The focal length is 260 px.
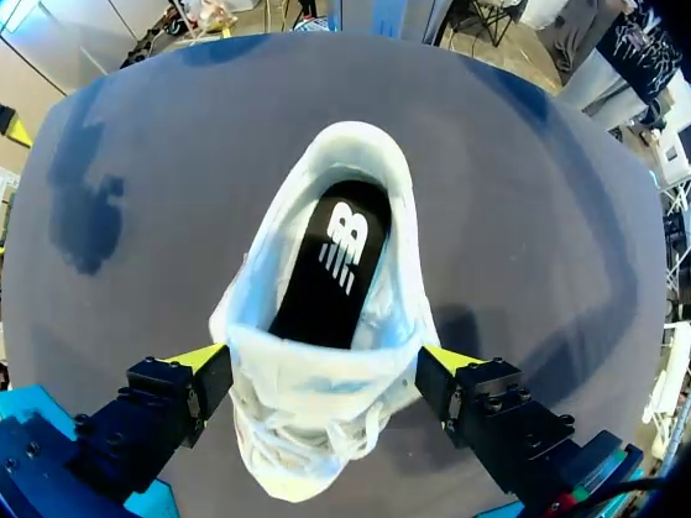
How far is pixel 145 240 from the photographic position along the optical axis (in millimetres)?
219

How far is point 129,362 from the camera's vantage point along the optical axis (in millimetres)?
201

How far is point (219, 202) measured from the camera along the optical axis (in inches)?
8.95

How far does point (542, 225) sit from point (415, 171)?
0.17 metres

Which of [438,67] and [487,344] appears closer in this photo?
[487,344]

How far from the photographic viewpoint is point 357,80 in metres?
0.25

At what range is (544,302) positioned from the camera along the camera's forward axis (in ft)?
0.74

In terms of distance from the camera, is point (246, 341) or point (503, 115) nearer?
point (246, 341)

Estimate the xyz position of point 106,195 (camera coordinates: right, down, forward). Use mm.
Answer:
(-306, -79, 224)

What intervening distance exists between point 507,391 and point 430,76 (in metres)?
0.34

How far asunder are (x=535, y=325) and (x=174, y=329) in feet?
1.23

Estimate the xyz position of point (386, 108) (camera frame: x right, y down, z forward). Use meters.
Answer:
(0.047, -0.161, 0.246)

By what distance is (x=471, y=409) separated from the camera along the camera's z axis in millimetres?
63

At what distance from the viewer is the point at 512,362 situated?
0.22m

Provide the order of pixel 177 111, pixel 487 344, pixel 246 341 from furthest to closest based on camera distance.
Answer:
pixel 177 111
pixel 487 344
pixel 246 341

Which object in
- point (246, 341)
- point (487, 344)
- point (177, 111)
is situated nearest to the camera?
point (246, 341)

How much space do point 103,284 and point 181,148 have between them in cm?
19.1

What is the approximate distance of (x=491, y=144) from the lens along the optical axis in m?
0.25

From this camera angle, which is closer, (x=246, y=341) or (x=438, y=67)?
(x=246, y=341)

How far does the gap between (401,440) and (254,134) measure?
1.122 feet

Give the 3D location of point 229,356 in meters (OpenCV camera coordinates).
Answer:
(-0.049, 0.043, 0.099)

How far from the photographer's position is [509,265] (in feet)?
0.75

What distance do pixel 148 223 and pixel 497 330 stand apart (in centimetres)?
37.8
